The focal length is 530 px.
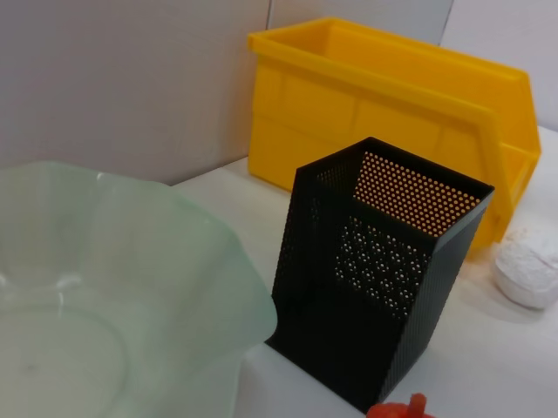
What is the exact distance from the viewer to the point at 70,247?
30.8cm

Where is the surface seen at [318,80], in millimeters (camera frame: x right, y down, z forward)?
(33, -95, 385)

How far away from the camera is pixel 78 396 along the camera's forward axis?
0.819 ft

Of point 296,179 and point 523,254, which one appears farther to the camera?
point 523,254

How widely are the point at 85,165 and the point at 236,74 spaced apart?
0.494 feet

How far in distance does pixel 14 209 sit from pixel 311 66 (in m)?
0.22

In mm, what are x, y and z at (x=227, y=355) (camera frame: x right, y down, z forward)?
(-20, 63, 231)

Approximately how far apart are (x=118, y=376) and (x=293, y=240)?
0.11 metres

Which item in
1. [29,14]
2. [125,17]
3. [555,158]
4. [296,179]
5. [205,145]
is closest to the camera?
[296,179]

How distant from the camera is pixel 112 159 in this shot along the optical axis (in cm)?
37.4

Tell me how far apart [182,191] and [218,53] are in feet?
0.37

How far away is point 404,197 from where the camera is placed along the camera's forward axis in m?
0.29

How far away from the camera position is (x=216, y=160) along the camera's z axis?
47.1 centimetres

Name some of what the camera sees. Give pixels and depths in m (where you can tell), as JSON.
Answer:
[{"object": "orange", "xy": [401, 410]}, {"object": "fruit plate", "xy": [114, 288], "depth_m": 0.308}]

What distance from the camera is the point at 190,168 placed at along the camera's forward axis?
17.62 inches

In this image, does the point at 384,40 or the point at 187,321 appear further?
the point at 384,40

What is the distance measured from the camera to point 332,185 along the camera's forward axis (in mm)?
278

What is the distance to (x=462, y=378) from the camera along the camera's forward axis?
0.989ft
